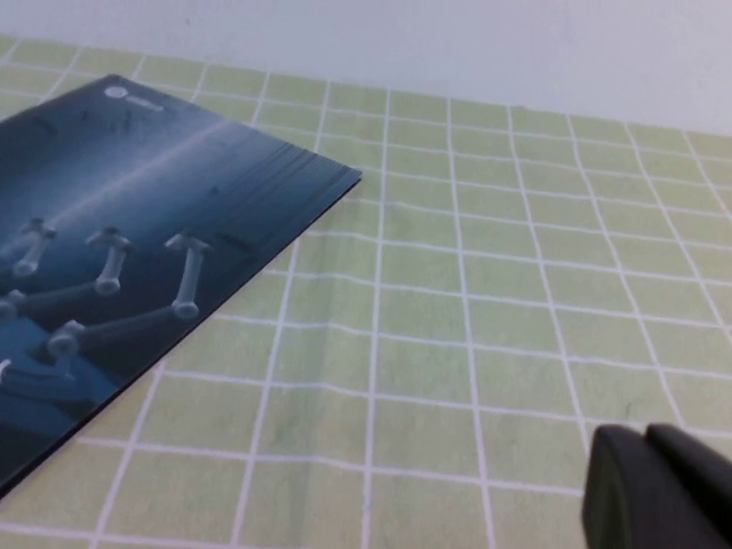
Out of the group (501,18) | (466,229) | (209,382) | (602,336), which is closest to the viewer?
(209,382)

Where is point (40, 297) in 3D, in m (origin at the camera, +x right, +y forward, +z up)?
(-0.151, 0.327, -0.004)

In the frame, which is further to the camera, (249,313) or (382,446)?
(249,313)

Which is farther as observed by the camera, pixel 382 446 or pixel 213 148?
pixel 213 148

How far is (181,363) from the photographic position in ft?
1.024

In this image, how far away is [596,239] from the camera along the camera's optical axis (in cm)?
43.3

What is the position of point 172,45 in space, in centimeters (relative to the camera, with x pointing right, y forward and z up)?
(-14.8, 53.9, 18.9)

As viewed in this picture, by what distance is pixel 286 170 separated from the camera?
0.445 m

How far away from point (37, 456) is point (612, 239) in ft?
1.115

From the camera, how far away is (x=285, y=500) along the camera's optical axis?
266 millimetres

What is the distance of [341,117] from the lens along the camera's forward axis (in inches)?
20.13

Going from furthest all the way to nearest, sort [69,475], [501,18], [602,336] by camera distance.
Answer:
[501,18]
[602,336]
[69,475]

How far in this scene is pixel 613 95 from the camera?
546mm

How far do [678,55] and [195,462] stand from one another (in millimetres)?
461

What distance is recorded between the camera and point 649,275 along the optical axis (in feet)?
1.349

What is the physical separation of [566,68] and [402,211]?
0.206 metres

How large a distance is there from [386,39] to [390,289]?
246 millimetres

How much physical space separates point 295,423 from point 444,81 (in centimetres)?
34.7

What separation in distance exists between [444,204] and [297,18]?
19.5 centimetres

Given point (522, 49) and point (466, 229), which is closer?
point (466, 229)

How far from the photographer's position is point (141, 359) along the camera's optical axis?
30.8 centimetres

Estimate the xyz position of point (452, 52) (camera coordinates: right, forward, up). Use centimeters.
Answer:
(6.7, 53.0, 18.1)

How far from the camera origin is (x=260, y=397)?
0.994 ft
